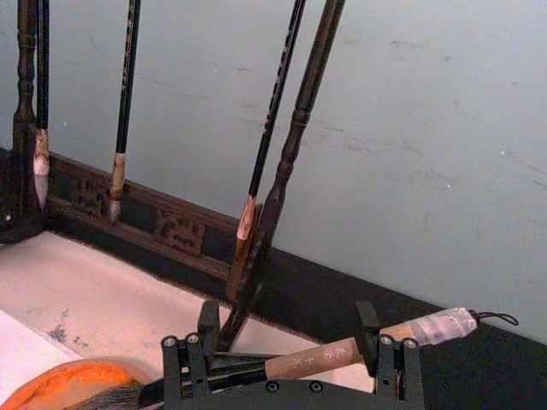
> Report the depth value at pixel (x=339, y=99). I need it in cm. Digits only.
39.6
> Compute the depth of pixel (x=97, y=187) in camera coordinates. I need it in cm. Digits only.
30.9
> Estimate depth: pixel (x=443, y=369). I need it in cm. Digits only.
33.2
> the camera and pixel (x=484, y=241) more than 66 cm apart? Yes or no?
No
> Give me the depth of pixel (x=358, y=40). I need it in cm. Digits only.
37.1
